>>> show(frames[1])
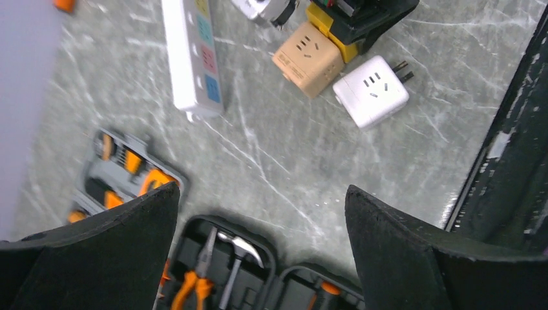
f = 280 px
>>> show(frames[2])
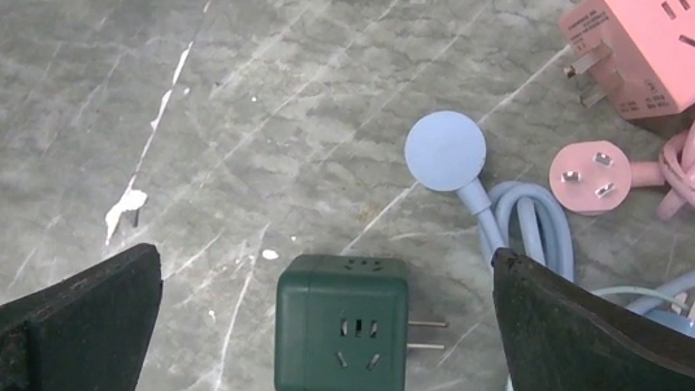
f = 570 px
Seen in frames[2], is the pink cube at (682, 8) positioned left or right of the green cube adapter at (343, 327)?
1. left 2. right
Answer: 2.
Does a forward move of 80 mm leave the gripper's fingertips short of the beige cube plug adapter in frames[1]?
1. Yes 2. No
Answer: 1.
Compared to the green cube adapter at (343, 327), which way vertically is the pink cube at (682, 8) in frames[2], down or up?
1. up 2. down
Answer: 1.
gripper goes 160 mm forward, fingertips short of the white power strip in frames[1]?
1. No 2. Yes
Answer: 2.
